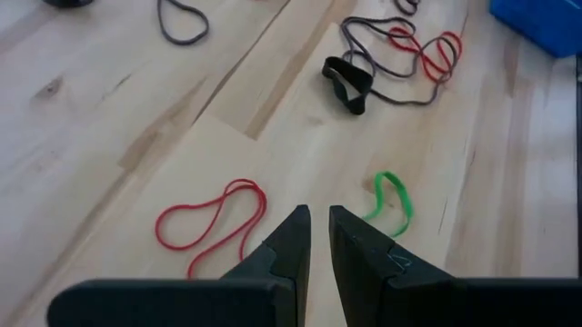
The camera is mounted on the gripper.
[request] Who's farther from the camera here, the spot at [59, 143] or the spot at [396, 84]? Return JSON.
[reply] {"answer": "spot at [396, 84]"}
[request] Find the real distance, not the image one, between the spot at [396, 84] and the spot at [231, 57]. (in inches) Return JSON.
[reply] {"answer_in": 6.1}
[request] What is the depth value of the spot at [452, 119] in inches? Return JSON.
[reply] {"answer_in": 11.4}
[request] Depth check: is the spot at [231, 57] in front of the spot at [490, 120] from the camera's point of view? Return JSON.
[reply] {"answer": true}
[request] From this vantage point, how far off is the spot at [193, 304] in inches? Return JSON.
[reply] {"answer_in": 1.4}
